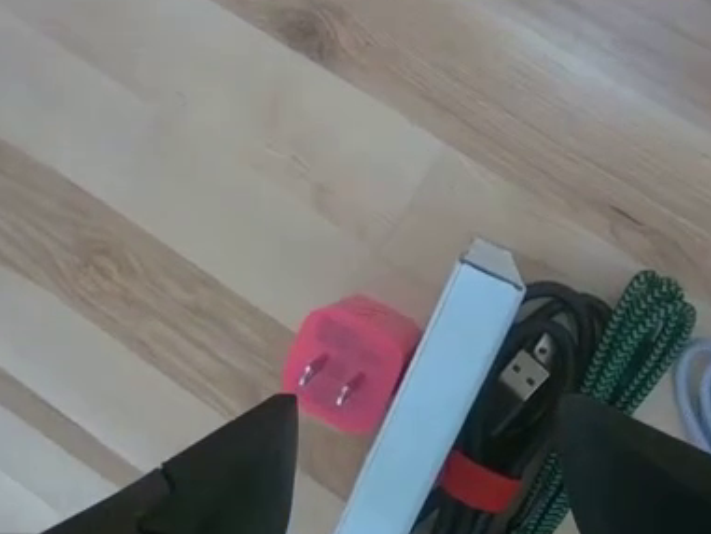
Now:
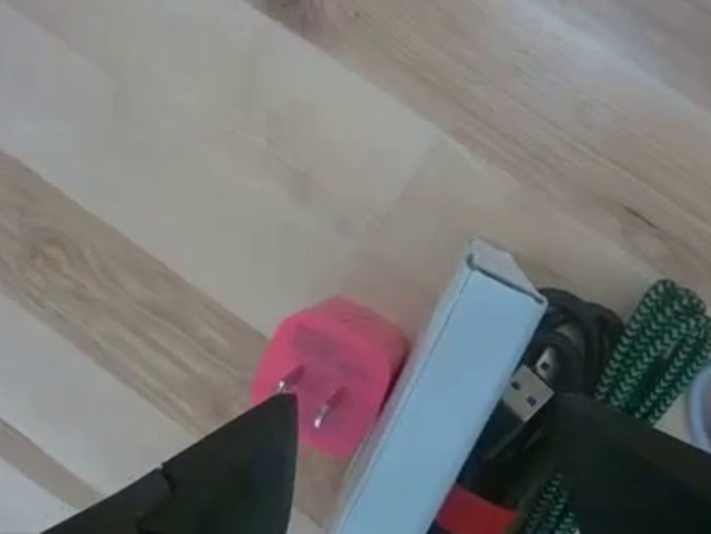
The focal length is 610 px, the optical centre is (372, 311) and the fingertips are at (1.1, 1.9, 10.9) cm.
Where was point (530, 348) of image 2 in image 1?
[528, 335]
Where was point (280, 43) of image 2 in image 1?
[300, 70]
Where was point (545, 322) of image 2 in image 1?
[542, 312]
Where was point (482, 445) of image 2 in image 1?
[486, 423]
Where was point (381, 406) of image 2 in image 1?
[395, 387]
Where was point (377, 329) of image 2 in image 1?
[392, 321]
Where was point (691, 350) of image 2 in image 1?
[672, 332]
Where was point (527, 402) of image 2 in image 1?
[526, 382]
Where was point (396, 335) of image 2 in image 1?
[409, 325]
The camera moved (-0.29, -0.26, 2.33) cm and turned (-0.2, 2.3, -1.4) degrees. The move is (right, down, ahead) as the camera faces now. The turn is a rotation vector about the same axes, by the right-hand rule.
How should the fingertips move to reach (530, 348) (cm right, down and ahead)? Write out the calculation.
In image 1: (528, 335)
Lens distortion: small
With the camera's turn undone = (528, 335) rotated by (0.2, -2.3, 1.4) degrees = (502, 336)
Parallax in x = 502 - 530 = -28 px
Pixels from centre = 502 - 372 = 130 px
Depth = (focal length · move right - pixels from centre · move ahead) / parallax = (610 · (-0.29) - 130 · 2.33) / (-28) = (-176.9 - 302.9) / (-28) = -479.8 / (-28) = 17.1 cm
Right of the camera = (x - centre x) · depth / focal length = (530 - 372) · 17.1 / 610 = 4.4 cm
Down from the camera = (y - centre y) · depth / focal length = (348 - 311) · 17.1 / 610 = 1.0 cm
From the fingertips = (right, down, depth) - fingertips = (4.4, 1.0, 17.1) - (1.1, 1.9, 10.9) = (3.3, -0.9, 6.2) cm
Would closing now pinch that exact spot? no
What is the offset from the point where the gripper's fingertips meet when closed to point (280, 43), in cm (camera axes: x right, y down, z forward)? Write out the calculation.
In image 1: (300, 70)
Lens distortion: small
With the camera's turn undone = (300, 70) rotated by (0.2, -2.3, 1.4) degrees = (281, 64)
Parallax in y = 64 - 43 = 21 px
Pixels from centre = 64 - 311 = -247 px
Depth = (focal length · move down - pixels from centre · move ahead) / parallax = (610 · (-0.26) - (-247) · 2.33) / 21 = (-158.6 - (-575.51)) / 21 = 416.91 / 21 = 19.9 cm
Right of the camera = (x - centre x) · depth / focal length = (280 - 372) · 19.9 / 610 = -3.0 cm
Down from the camera = (y - centre y) · depth / focal length = (43 - 311) · 19.9 / 610 = -8.7 cm
From the fingertips = (right, down, depth) - fingertips = (-3.0, -8.7, 19.9) - (1.1, 1.9, 10.9) = (-4.1, -10.6, 9.0) cm
Would closing now pinch that exact spot? no
